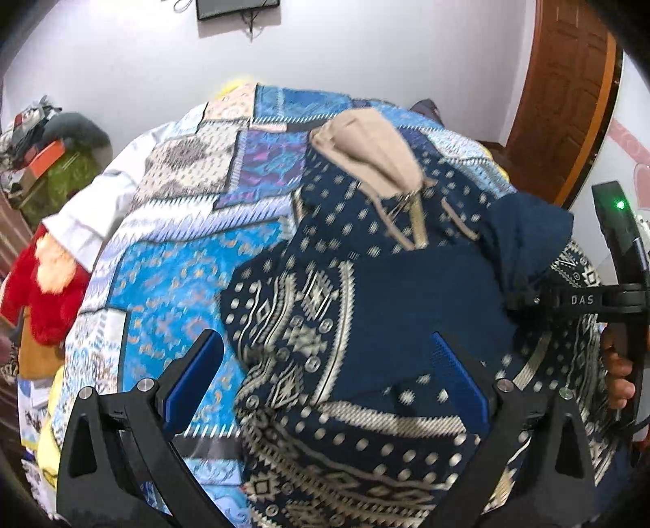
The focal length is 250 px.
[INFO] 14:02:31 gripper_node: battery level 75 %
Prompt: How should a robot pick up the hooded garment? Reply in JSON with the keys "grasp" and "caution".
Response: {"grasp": "pinch a fold of the fabric and lift slowly", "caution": "avoid grabbing the bedspread underneath or snagging the drawstrings"}

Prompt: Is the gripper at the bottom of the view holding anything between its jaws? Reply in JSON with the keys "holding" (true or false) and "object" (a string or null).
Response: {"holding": false, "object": null}

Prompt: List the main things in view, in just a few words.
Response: Bed, patchwork bedspread, patterned hoodie, wooden door, red plush item, gripper

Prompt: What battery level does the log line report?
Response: The log line reports a battery level of 75 %.

Prompt: Estimate the distance from the camera to the beige hood at pixel (x=365, y=150). I need it in millimeters. Leave out the unit.
Response: 329

